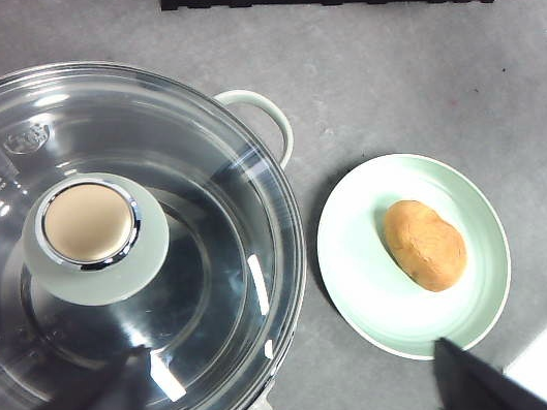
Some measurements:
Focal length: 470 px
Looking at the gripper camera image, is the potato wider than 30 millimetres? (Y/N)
Y
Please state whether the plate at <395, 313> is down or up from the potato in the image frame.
Down
